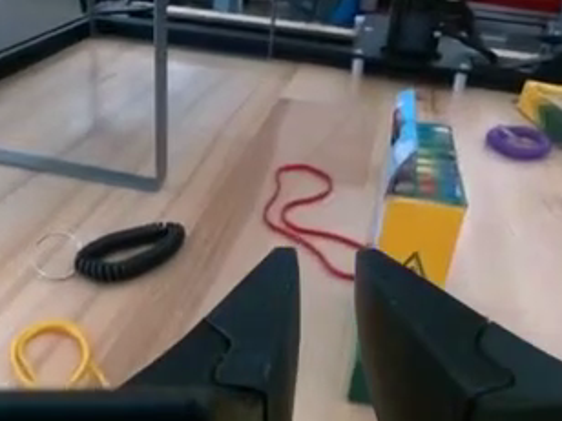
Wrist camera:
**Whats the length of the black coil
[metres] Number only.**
0.057

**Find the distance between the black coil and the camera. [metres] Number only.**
0.325

